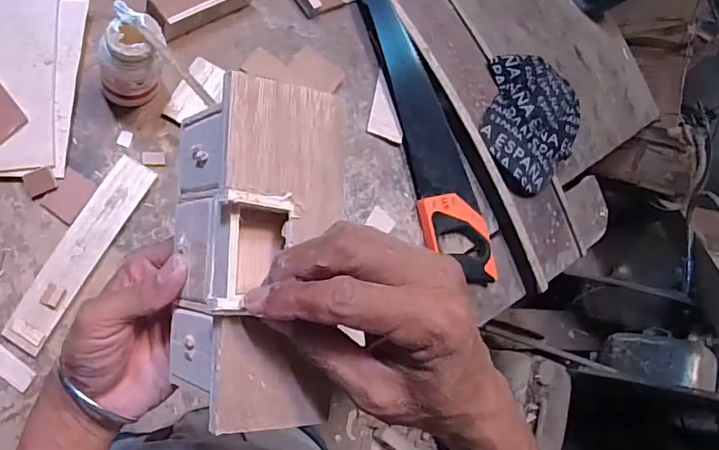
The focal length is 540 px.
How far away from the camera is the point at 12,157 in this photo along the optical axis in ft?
1.81

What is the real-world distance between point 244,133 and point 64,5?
22.27 inches

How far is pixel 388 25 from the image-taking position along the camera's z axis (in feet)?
2.66

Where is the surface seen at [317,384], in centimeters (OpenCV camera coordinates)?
(-2.1, 8.4, 27.4)

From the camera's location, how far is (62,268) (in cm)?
56.6

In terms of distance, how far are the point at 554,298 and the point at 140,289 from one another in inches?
55.37

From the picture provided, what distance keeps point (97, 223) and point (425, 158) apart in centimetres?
48.1

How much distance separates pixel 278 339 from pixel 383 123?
1.957 ft

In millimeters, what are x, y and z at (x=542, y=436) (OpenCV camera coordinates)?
(520, 525, 1304)

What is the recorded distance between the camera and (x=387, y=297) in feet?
0.70

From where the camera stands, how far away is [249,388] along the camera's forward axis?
243 mm

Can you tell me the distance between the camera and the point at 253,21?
75.5 cm

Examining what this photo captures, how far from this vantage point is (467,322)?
0.712 ft

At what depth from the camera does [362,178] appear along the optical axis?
780mm

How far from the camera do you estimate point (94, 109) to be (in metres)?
0.63

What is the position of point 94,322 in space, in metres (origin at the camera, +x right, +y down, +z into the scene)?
(-0.142, 0.050, 0.260)
